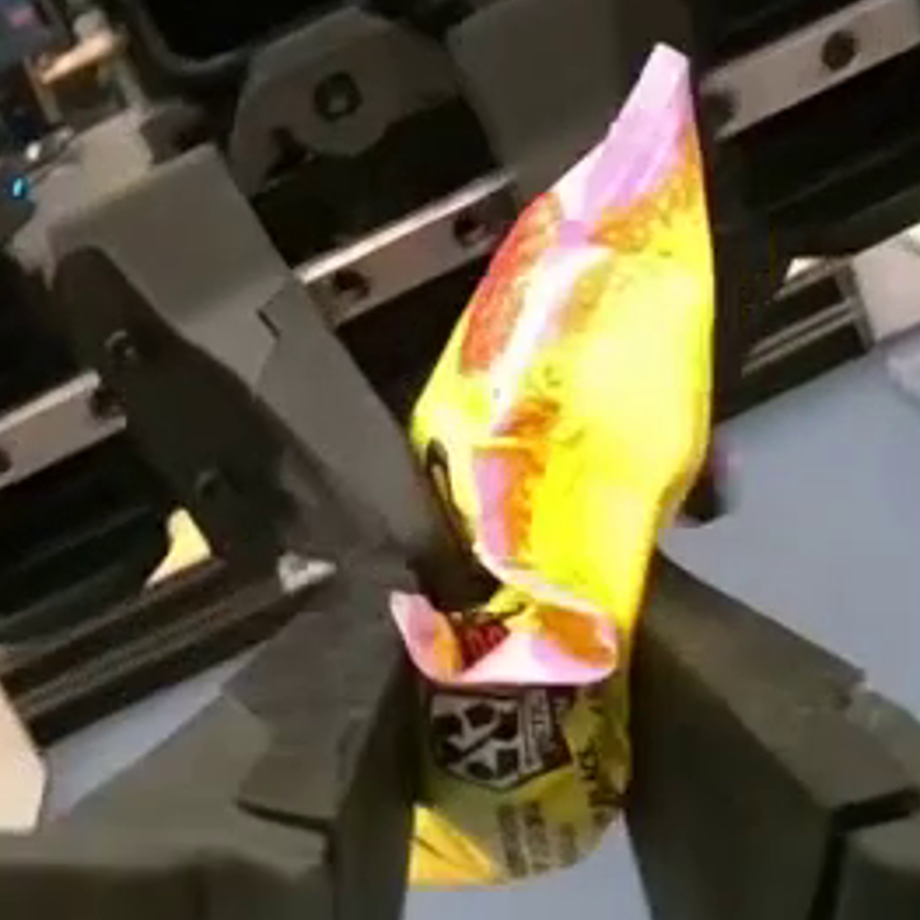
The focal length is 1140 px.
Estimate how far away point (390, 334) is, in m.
0.178
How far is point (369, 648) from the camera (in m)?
0.080
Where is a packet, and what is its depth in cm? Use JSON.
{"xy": [592, 330], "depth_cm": 8.9}
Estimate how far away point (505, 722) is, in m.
0.087
